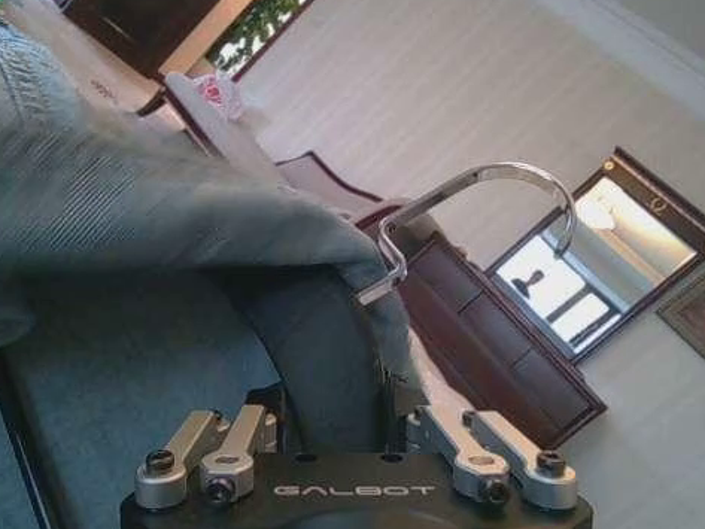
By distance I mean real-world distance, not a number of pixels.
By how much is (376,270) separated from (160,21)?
5.05 m

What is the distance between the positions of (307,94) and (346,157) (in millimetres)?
598

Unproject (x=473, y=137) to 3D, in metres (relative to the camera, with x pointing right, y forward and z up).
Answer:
(0.742, 3.683, 0.786)

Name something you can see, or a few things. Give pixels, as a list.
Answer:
- collar [283,227]
- hook [514,172]

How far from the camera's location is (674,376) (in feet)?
10.12

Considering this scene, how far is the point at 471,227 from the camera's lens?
11.741ft

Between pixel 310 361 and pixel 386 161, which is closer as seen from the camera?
pixel 310 361

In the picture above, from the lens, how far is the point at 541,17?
367.6cm

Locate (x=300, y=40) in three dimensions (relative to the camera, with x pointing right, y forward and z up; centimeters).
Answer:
(-38.7, 427.8, 165.0)

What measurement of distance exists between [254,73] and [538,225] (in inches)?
93.22

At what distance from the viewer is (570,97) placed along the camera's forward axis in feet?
11.58

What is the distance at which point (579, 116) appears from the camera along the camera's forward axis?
3489mm

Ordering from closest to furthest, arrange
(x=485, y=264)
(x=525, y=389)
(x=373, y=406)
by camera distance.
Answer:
(x=373, y=406) → (x=525, y=389) → (x=485, y=264)

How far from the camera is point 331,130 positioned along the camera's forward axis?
13.248ft

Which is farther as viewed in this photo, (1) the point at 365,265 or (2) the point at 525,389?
(2) the point at 525,389

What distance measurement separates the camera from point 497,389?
9.440ft

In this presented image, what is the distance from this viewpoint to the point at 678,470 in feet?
9.85

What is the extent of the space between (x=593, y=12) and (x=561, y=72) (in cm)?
40.0
